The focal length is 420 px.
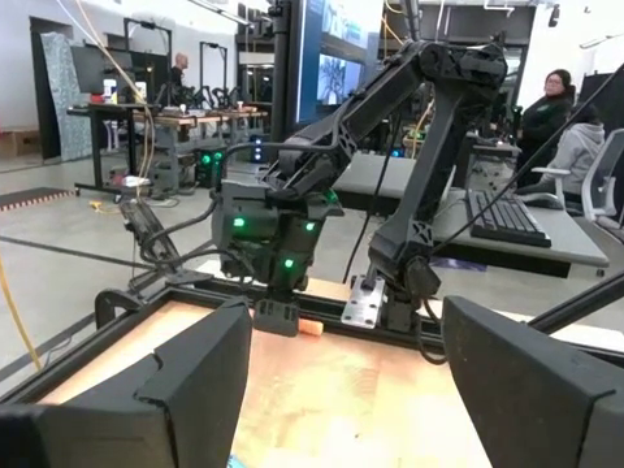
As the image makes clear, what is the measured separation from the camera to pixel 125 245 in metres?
3.181

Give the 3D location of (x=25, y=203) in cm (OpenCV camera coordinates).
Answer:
(-275.6, -29.4, 395.5)

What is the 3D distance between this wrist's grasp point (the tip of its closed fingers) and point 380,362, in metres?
0.486

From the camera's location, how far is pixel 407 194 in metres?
0.586

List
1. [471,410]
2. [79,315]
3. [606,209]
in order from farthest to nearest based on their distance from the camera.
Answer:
[606,209]
[79,315]
[471,410]

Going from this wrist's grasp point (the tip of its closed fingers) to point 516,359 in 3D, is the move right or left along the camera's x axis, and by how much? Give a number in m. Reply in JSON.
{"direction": "right", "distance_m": 0.028}

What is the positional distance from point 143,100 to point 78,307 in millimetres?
2482

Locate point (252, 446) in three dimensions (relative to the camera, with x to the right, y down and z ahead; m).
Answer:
(-0.059, 0.211, 0.413)

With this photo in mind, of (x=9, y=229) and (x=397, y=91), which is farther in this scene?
(x=9, y=229)

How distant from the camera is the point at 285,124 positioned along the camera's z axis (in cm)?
98.0

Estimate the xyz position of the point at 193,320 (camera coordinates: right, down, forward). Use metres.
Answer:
(-0.179, 0.130, 0.627)

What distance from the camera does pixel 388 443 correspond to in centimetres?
42.9

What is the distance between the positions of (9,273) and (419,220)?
2888mm

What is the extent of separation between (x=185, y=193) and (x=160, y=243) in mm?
2427

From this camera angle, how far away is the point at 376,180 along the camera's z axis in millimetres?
1033

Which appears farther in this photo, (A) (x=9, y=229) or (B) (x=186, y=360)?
(A) (x=9, y=229)

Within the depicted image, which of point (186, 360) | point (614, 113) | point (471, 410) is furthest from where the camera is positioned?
point (614, 113)

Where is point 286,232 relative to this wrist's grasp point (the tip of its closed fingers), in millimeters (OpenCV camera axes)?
(-38, -22, 387)

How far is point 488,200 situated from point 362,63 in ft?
1.872

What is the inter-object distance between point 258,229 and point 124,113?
13.898 ft

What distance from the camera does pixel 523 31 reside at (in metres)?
4.855

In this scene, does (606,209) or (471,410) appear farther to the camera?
(606,209)

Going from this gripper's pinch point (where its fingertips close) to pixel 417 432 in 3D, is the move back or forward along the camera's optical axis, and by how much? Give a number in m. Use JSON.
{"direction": "forward", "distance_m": 0.338}

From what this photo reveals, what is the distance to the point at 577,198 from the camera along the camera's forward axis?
11.031 feet

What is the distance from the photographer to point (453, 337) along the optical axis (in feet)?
0.326

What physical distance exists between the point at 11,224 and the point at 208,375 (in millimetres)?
4177

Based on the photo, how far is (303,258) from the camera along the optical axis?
51.7 cm
